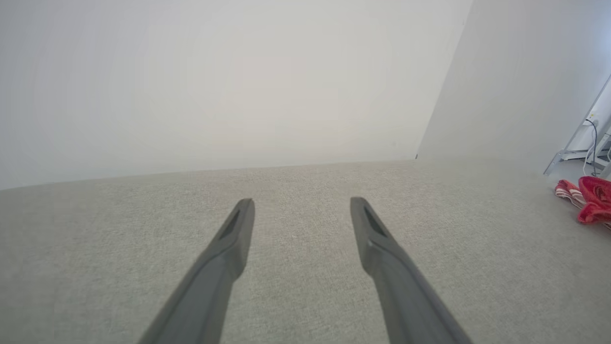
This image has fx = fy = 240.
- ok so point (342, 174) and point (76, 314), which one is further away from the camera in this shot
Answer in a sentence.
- Between point (76, 314) and point (342, 174), the one that lies farther from the camera is point (342, 174).
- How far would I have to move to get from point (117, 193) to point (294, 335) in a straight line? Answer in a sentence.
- The distance separating point (117, 193) and point (294, 335) is roughly 11.7 in.
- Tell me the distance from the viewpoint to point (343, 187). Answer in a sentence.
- Measured from the camera, point (343, 187) is 13.3 in away.
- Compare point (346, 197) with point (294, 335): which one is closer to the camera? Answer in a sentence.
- Of the two, point (346, 197) and point (294, 335), the one nearest the camera is point (294, 335).
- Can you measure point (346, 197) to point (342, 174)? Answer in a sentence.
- The straight-line distance between point (346, 197) and point (342, 174) is 2.4 in.
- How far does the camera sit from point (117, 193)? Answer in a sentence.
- The range from the camera to point (117, 193) is 12.6 in.
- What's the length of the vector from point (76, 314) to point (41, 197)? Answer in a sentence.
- As the crow flies, point (76, 314) to point (41, 197) is 9.3 in.
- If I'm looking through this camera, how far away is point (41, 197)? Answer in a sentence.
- Relative to the camera, point (41, 197) sits at a depth of 12.3 in.
